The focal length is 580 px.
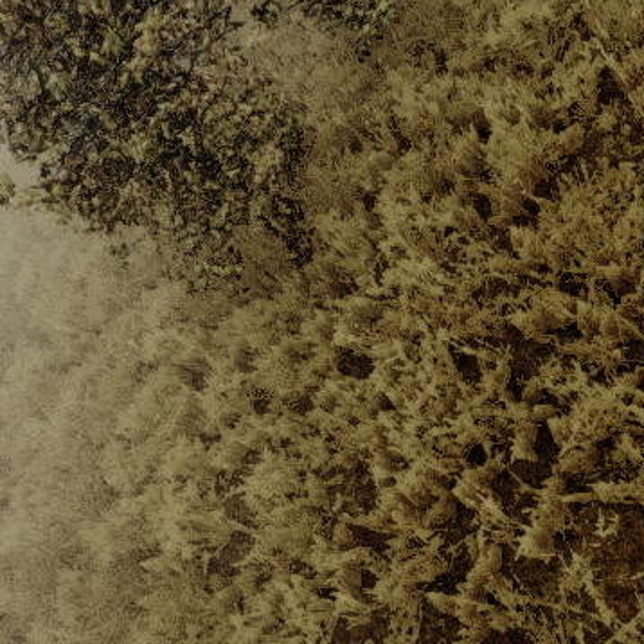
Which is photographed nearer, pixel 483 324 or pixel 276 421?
pixel 483 324

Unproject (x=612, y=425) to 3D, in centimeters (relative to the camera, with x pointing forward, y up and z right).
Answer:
(313, -57, 161)

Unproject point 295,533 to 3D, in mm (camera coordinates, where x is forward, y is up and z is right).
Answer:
(4111, -1492, -176)

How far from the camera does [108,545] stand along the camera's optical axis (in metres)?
5.08

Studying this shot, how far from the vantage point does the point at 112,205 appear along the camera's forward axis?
4266 millimetres

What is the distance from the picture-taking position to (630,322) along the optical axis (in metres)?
3.20

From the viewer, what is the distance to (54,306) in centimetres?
819

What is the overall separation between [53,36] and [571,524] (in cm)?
393

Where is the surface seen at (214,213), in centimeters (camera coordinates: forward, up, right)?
(489, 93, -90)

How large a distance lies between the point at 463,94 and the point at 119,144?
8.88ft

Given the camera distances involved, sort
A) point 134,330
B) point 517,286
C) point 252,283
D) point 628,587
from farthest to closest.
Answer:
point 134,330 > point 252,283 > point 517,286 > point 628,587

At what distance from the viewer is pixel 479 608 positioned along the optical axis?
3.01 m

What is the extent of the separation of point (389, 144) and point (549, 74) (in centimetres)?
148

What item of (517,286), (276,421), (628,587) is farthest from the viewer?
(276,421)

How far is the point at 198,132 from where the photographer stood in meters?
4.43

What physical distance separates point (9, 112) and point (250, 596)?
3.65m

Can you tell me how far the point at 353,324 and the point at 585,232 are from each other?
198 cm

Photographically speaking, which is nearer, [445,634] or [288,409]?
[445,634]

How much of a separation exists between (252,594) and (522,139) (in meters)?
3.88

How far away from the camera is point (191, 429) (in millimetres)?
5516

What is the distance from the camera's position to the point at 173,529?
14.9 ft

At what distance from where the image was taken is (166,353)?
6.17m

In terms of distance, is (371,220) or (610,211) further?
(371,220)
